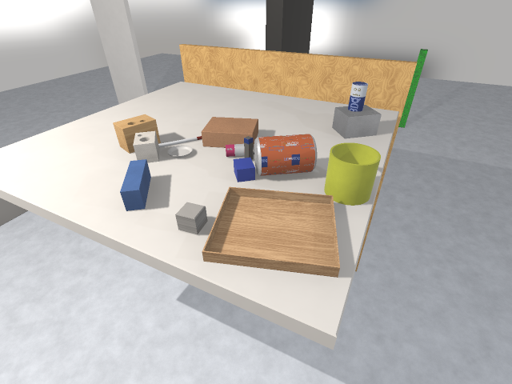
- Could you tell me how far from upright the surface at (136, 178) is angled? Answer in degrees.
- ~90°
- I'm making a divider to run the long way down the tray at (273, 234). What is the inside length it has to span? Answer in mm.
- ~174 millimetres
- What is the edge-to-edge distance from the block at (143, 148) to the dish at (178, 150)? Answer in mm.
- ~19 millimetres
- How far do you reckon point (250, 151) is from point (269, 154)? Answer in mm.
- ~94 millimetres
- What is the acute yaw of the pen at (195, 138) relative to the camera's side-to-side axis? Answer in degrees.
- ~25°
